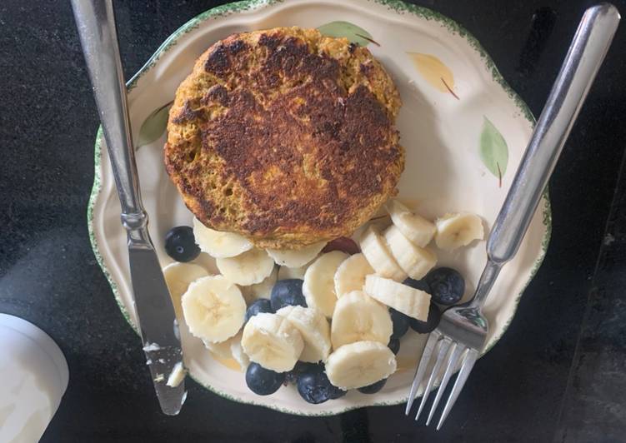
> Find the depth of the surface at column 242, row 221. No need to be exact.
About 37 centimetres.
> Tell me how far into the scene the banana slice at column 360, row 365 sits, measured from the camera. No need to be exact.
Approximately 38 centimetres.
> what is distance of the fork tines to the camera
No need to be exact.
About 39 centimetres from the camera.
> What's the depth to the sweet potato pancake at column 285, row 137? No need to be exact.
I'd say 36 centimetres.
